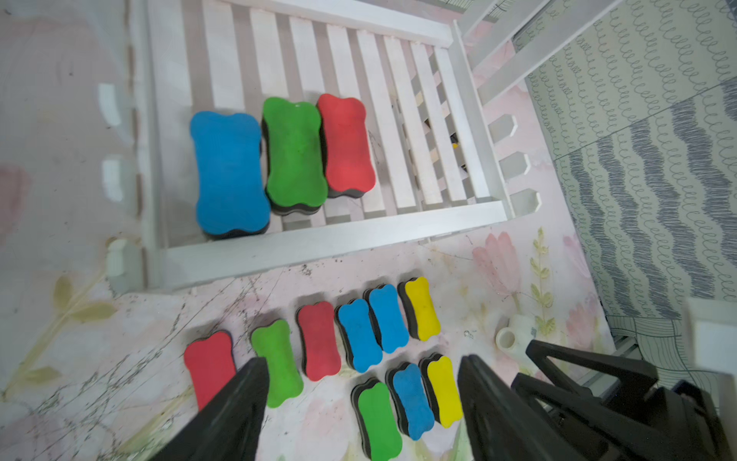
- sensor-to-spot at (456, 249) distance (centimeters): 40.4
- the spot at (601, 271) camera depth (centimeters): 58.1
- the spot at (204, 235)-the spot at (378, 78) closer to camera: spot at (204, 235)
- the spot at (352, 92) camera range (centimeters): 22.2
- Euclidean distance the spot at (352, 92) to the spot at (209, 163) (centimeters): 13.1
